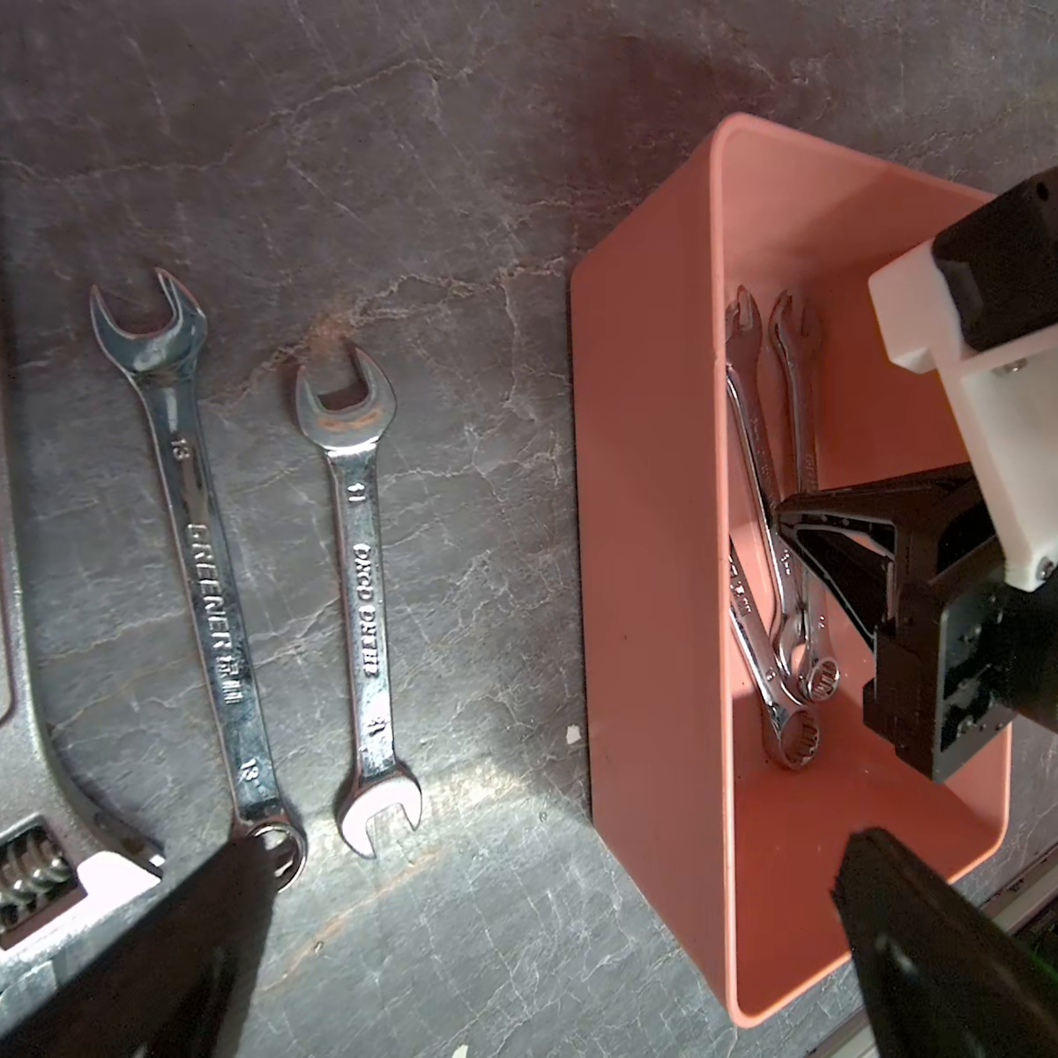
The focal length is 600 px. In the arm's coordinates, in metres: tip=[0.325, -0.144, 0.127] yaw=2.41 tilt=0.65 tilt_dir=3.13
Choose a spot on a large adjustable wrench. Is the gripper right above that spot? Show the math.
Large adjustable wrench: pixel (31, 879)
Going straight down, the gripper lands at: (385, 673)
Offset right in the image ≈ -0.088 m
Offset up in the image ≈ -0.032 m
Image right, in the arm's axes = (cos(yaw), sin(yaw)) = (cos(2.41), sin(2.41)) = (-0.744, 0.668)
Image up, in the arm's axes = (-sin(yaw), cos(yaw)) = (-0.668, -0.744)
Move = offset right × image right + offset up × image up = -0.088 × (-0.744, 0.668) + (-0.032) × (-0.668, -0.744) = (0.087, -0.035) m
New position = tip + move = (0.325, -0.144) + (0.087, -0.035) = (0.412, -0.179) m
Distance to move = √(0.087² + (-0.035)²) = 0.094 m
Lined up (within 0.02 m)? 0.094 ≥ 0.02, so no
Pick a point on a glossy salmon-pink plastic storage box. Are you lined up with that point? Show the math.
Glossy salmon-pink plastic storage box: pixel (689, 747)
Going straight down, the gripper lands at: (385, 673)
Offset right in the image ≈ 0.069 m
Offset up in the image ≈ -0.013 m
Image right, in the arm's axes = (cos(yaw), sin(yaw)) = (cos(2.41), sin(2.41)) = (-0.744, 0.668)
Image up, in the arm's axes = (-sin(yaw), cos(yaw)) = (-0.668, -0.744)
Move = offset right × image right + offset up × image up = 0.069 × (-0.744, 0.668) + (-0.013) × (-0.668, -0.744) = (-0.043, 0.056) m
New position = tip + move = (0.325, -0.144) + (-0.043, 0.056) = (0.282, -0.088) m
Distance to move = √((-0.043)² + 0.056²) = 0.071 m
Lined up (within 0.02 m)? 0.071 ≥ 0.02, so no
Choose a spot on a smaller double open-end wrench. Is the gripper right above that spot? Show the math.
Smaller double open-end wrench: pixel (795, 324)
Going straight down, the gripper lands at: (385, 673)
Offset right in the image ≈ 0.190 m
Offset up in the image ≈ 0.127 m
Image right, in the arm's axes = (cos(yaw), sin(yaw)) = (cos(2.41), sin(2.41)) = (-0.744, 0.668)
Image up, in the arm's axes = (-sin(yaw), cos(yaw)) = (-0.668, -0.744)
Move = offset right × image right + offset up × image up = 0.190 × (-0.744, 0.668) + 0.127 × (-0.668, -0.744) = (-0.226, 0.032) m
New position = tip + move = (0.325, -0.144) + (-0.226, 0.032) = (0.099, -0.112) m
Distance to move = √((-0.226)² + 0.032²) = 0.228 m
Lined up (within 0.02 m)? 0.228 ≥ 0.02, so no
